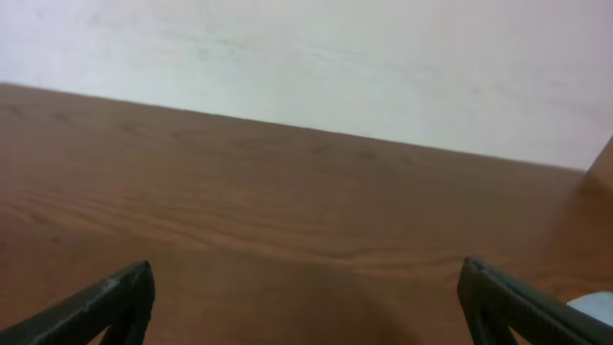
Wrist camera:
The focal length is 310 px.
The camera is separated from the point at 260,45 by 54.2 cm.
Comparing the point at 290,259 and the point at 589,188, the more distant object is the point at 589,188.
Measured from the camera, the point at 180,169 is 43.5 cm away.
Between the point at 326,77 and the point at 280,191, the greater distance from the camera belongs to the point at 326,77.
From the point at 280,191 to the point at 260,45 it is 27.7 cm.
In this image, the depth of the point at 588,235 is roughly 43.3 cm.
